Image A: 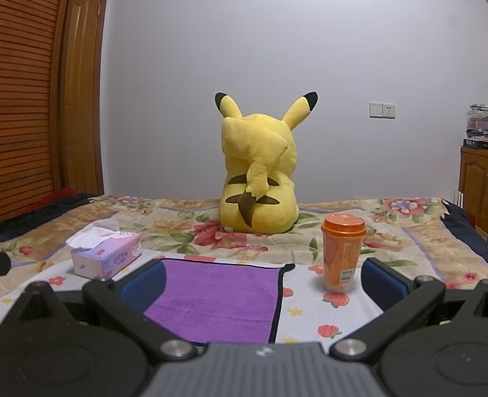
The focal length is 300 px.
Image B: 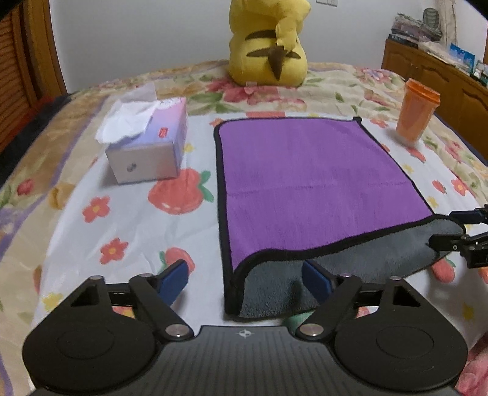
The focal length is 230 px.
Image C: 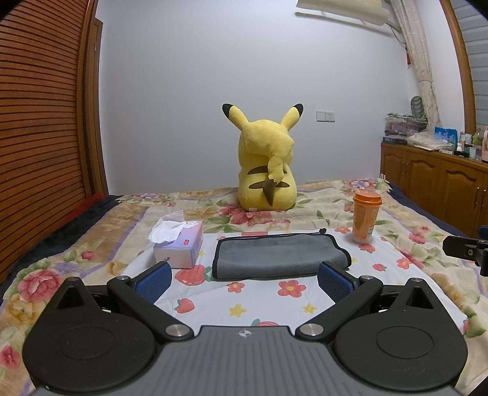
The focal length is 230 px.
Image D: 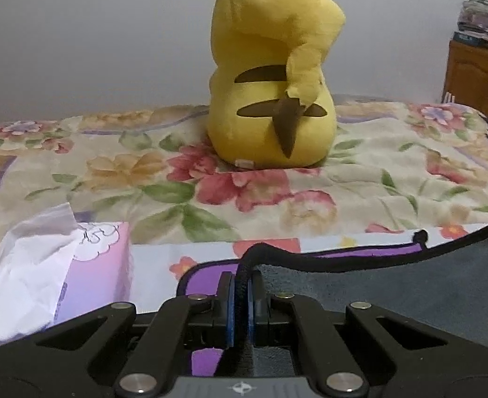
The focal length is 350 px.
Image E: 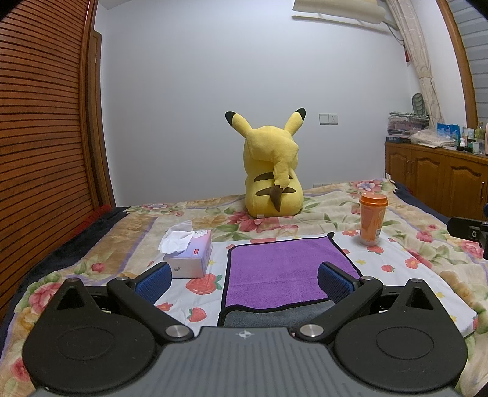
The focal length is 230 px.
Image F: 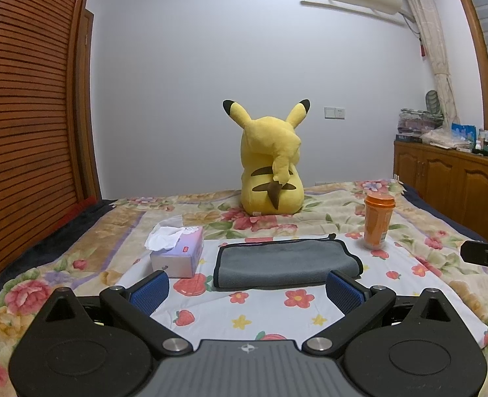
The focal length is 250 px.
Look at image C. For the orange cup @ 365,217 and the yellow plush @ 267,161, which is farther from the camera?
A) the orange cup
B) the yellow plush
B
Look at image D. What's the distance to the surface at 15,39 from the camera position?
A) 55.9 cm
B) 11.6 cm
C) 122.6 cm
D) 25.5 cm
C
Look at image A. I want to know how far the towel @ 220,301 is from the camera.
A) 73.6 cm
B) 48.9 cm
B
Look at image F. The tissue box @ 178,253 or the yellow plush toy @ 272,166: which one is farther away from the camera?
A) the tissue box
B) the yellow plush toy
B
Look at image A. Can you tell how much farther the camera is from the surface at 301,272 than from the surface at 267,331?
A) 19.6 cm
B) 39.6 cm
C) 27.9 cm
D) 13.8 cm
A
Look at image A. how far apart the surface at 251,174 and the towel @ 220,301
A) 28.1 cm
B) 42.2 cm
B
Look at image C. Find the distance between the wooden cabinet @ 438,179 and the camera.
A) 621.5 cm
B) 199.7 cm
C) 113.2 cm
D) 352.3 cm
C
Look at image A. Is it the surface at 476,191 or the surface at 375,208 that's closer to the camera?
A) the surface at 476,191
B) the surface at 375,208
B
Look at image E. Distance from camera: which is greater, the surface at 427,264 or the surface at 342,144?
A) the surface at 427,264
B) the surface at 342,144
B
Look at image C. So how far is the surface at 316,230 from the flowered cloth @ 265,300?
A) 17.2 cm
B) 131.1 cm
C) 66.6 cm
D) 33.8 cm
D
